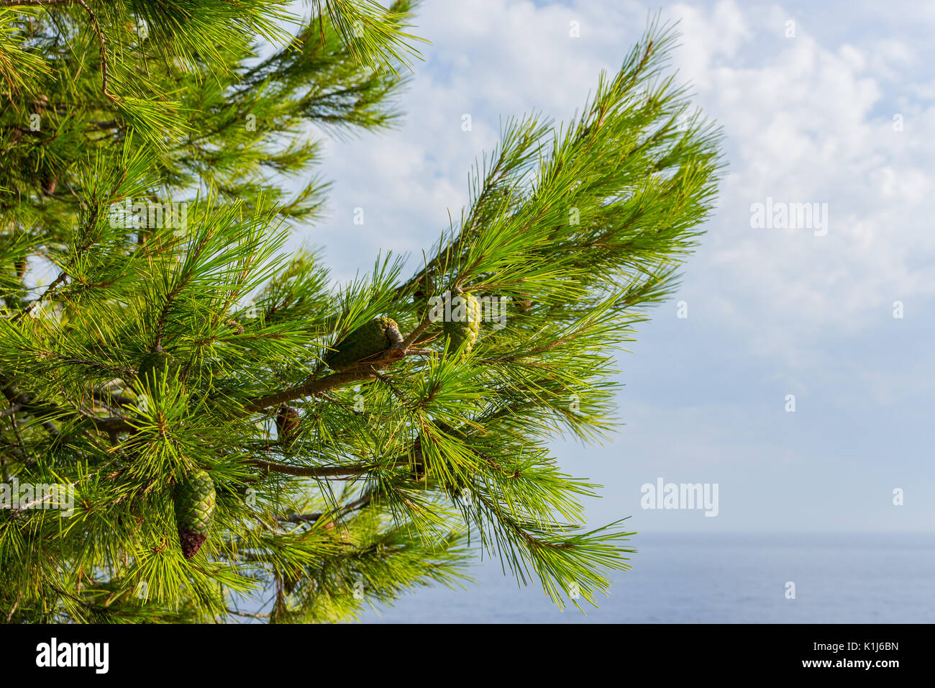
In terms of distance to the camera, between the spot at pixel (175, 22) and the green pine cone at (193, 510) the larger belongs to the spot at pixel (175, 22).
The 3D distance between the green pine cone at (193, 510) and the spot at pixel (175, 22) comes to 53.1 centimetres.
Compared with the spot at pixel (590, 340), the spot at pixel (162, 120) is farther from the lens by 23.1 centimetres.
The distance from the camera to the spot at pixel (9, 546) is 92.1 centimetres.
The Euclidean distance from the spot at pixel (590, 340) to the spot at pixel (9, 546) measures 64.8 centimetres.
